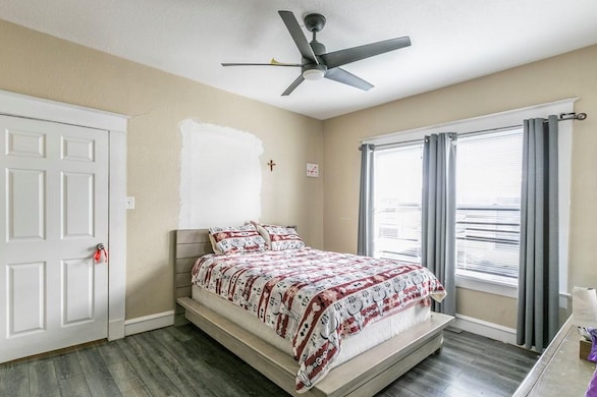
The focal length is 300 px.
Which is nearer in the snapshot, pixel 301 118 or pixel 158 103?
pixel 158 103

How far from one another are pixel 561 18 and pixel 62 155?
4187mm

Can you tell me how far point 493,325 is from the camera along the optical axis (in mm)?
3139

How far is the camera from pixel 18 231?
94.8 inches

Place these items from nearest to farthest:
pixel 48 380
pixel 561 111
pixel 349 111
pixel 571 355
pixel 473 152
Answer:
pixel 571 355 → pixel 48 380 → pixel 561 111 → pixel 473 152 → pixel 349 111

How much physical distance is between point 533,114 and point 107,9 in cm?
382

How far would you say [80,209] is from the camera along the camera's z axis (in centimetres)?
270

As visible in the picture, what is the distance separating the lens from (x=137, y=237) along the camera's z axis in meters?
3.04

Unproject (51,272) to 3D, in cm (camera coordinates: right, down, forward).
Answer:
(-214, 64, 255)

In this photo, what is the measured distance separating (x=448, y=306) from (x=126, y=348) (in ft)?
10.7

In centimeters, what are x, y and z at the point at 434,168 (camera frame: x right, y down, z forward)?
(157, -35, 355)

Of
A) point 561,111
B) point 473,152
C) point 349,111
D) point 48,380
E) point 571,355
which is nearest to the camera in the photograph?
point 571,355

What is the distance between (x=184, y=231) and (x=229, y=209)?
2.12 ft

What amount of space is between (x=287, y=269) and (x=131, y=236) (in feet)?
5.46

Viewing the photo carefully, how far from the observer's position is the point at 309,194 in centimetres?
478

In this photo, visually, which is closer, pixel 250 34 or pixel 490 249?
pixel 250 34

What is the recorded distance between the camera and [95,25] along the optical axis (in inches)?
95.1

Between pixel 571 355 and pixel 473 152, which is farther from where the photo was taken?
pixel 473 152

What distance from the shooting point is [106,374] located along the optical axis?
227 centimetres

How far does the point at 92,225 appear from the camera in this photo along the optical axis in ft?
9.07

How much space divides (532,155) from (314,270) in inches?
90.8

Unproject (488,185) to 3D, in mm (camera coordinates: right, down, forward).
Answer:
(2012, -136, 3260)

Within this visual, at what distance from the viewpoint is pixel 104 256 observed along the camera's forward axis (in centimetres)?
280
